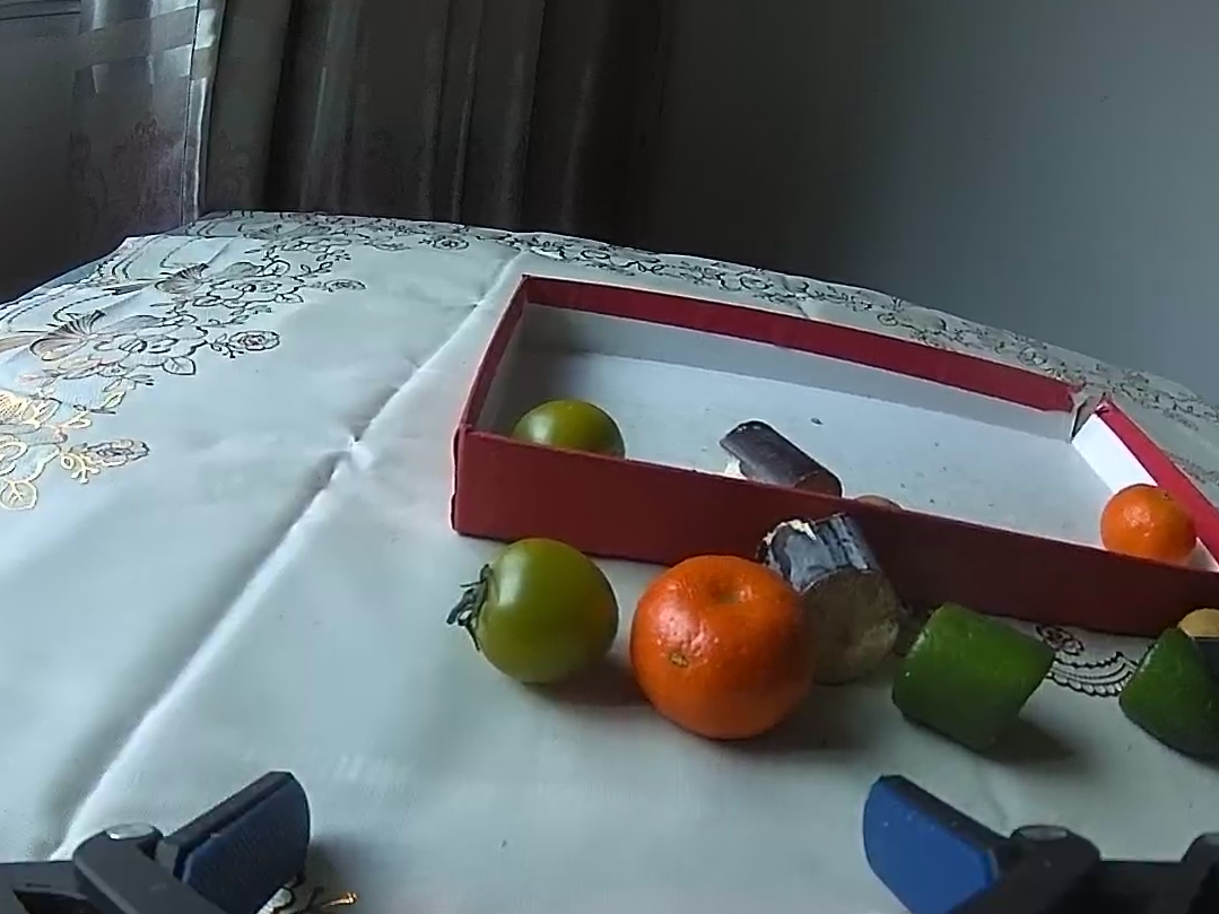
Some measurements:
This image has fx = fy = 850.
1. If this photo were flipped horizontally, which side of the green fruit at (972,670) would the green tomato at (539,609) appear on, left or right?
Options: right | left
right
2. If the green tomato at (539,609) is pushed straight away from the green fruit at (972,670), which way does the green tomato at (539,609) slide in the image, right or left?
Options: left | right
left
